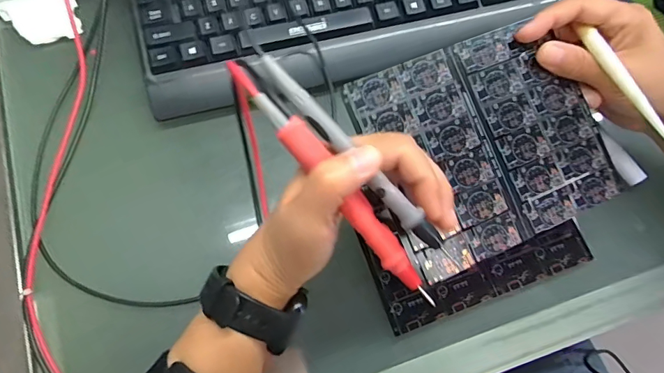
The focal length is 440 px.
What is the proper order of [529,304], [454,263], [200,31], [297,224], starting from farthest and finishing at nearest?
[200,31], [529,304], [454,263], [297,224]

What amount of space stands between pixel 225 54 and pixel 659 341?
0.61 m

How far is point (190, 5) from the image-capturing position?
36.7cm

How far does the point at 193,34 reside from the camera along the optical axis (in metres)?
0.36

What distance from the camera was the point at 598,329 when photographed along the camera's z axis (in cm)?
32.9

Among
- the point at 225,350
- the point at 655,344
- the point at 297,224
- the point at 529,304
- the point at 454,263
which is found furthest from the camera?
the point at 655,344

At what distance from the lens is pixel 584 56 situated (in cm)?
29.6

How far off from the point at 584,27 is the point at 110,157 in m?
0.40

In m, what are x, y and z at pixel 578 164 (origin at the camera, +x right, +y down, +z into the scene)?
(0.176, -0.016, 0.308)

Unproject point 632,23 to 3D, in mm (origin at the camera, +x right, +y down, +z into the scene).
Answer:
(203, -110, 292)

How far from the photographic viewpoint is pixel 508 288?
0.33m

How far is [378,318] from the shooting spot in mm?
320

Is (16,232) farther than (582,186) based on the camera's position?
Yes

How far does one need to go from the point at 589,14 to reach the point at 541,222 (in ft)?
0.48

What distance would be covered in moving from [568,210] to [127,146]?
377 mm

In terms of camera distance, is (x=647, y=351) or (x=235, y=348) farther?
(x=647, y=351)

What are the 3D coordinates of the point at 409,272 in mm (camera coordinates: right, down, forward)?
(42, 46, 234)

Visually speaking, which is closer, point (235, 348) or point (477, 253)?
point (235, 348)

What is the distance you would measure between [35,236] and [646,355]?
0.70 metres

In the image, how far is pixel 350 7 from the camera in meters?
0.38

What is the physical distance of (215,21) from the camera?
1.200 feet

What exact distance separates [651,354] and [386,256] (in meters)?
0.53

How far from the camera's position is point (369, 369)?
12.59 inches
